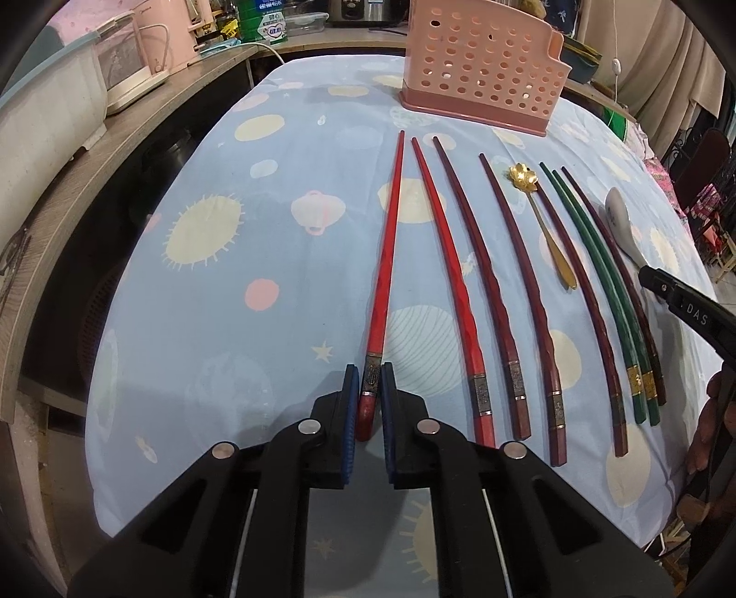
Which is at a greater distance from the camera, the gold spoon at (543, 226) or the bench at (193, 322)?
the gold spoon
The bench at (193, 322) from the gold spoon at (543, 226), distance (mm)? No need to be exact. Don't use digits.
two hundred forty millimetres
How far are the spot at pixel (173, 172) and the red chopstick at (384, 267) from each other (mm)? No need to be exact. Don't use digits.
five hundred thirty-four millimetres
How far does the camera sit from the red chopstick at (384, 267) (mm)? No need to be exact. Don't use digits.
one hundred fifty-three millimetres
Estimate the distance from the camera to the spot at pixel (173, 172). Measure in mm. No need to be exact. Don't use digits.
four hundred twenty-four millimetres
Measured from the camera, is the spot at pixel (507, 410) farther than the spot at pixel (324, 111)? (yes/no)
no
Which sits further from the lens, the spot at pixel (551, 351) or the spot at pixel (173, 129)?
the spot at pixel (173, 129)
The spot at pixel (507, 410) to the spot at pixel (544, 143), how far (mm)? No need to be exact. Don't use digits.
two hundred ninety-four millimetres
